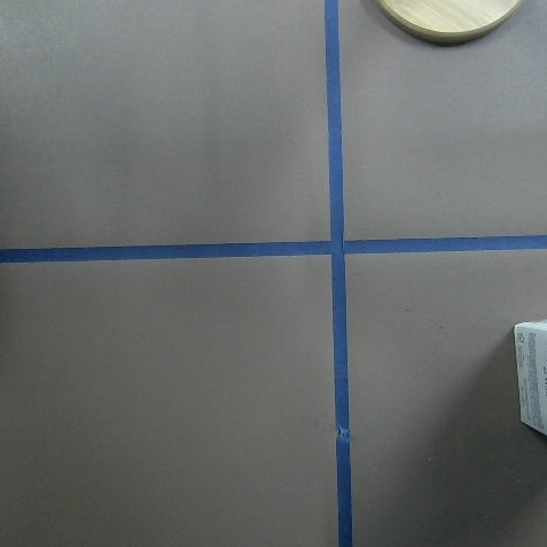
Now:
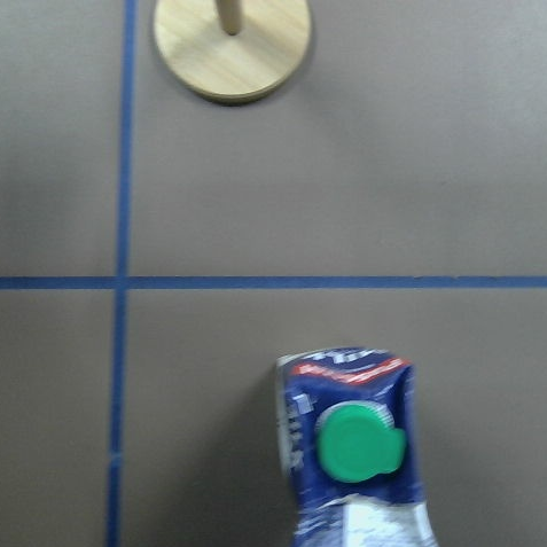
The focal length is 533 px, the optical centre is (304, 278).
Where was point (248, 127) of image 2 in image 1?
[468, 69]
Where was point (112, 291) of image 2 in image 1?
[329, 257]
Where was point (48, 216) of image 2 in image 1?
[255, 176]
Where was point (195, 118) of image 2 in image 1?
[409, 61]
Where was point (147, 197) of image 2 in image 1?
[361, 152]
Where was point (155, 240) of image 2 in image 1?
[372, 199]
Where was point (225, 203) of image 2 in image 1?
[447, 156]
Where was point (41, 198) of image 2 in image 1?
[246, 157]
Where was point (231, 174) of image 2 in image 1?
[452, 123]
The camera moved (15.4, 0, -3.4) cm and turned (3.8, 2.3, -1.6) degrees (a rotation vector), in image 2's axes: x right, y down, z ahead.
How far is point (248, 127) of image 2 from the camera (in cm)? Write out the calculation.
In image 1: (468, 69)
Lens distortion: small
Without the rotation = (468, 69) rotated by (-3.8, -2.3, 1.6) degrees = (446, 115)
Shift in x = 446 - 248 = 198 px
Pixels from centre = 446 - 304 = 142 px
Depth = (focal length * move right - pixels from centre * move ahead) / shift = (533 * 15.4 - 142 * (-3.4)) / 198 = (8208.2 - (-482.8)) / 198 = 8691 / 198 = 43.9 cm
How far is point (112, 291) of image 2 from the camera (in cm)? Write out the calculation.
In image 1: (329, 257)
Lens distortion: small
Without the rotation = (329, 257) rotated by (-3.8, -2.3, 1.6) degrees = (308, 293)
Shift in x = 308 - 112 = 196 px
Pixels from centre = 308 - 304 = 4 px
Depth = (focal length * move right - pixels from centre * move ahead) / shift = (533 * 15.4 - 4 * (-3.4)) / 196 = (8208.2 - (-13.6)) / 196 = 8221.8 / 196 = 41.9 cm
